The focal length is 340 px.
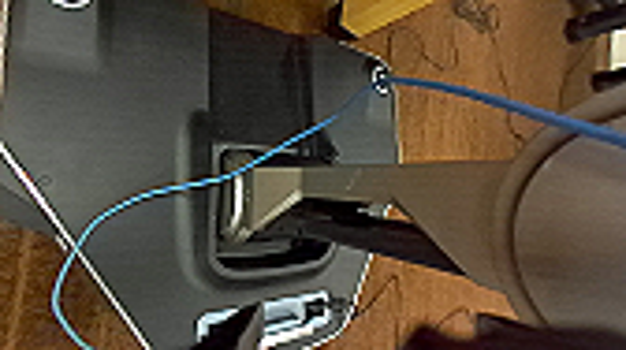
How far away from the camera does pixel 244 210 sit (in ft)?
1.339

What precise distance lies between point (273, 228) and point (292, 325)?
219mm

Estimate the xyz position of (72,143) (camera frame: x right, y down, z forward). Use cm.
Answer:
(-27.4, -3.6, 38.5)

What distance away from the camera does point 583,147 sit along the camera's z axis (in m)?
0.137

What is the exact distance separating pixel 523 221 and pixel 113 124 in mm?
433

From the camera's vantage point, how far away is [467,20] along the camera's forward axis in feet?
4.654

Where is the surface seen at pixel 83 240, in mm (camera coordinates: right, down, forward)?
(-253, 72, 374)

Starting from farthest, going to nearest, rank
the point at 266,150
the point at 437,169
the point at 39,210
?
the point at 266,150, the point at 39,210, the point at 437,169

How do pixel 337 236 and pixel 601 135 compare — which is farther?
pixel 337 236

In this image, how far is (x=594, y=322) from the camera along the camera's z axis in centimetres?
13.8

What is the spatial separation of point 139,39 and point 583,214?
0.493m

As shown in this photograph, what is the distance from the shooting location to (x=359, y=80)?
2.228 ft

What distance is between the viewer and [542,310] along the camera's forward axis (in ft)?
0.490

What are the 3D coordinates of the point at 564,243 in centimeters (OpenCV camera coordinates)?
(10.3, 2.8, 13.9)

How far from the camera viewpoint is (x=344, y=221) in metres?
0.335

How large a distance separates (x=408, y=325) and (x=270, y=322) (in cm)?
86.6

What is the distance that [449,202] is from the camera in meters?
0.212

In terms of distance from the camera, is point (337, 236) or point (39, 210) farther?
point (39, 210)

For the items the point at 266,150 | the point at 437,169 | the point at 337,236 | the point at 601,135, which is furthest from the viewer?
the point at 266,150

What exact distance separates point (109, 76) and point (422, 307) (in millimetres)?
1233

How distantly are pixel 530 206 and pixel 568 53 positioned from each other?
8.482 ft

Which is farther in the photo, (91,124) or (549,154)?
(91,124)

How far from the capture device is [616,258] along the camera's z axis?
0.412 feet
